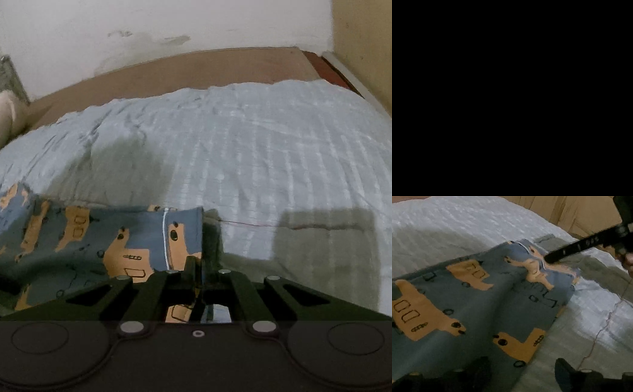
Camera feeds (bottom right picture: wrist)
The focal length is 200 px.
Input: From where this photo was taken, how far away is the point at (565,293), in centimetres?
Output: 28.1 cm
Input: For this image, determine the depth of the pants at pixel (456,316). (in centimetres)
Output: 18.4 cm
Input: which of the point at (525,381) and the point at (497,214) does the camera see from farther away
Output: The point at (497,214)
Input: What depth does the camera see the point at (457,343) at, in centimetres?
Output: 16.2 cm
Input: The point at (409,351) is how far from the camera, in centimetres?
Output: 14.2 cm
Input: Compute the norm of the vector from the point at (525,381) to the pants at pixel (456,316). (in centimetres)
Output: 8.7 cm
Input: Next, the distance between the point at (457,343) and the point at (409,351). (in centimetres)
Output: 4.2 cm
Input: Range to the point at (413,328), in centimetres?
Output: 16.1 cm
